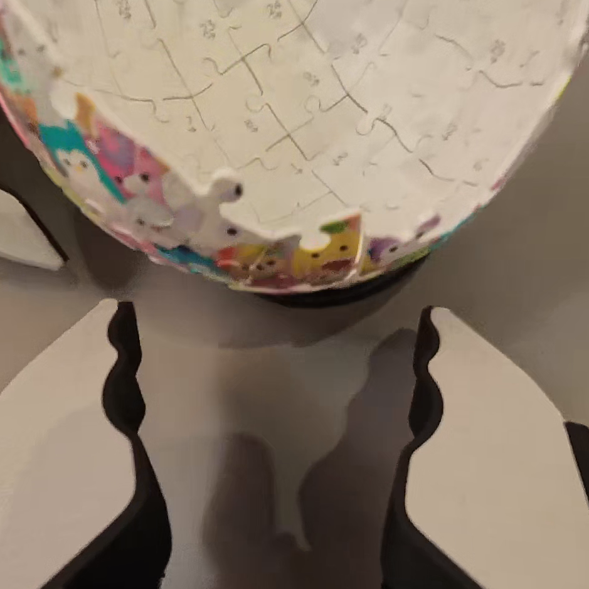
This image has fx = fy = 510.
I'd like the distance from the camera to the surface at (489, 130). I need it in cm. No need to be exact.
14cm.

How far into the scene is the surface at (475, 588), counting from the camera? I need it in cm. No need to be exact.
6cm.

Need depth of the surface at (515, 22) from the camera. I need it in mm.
131mm.

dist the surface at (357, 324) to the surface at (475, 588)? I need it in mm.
106mm.

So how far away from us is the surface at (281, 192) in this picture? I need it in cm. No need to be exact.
18cm.

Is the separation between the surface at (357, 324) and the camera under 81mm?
No.

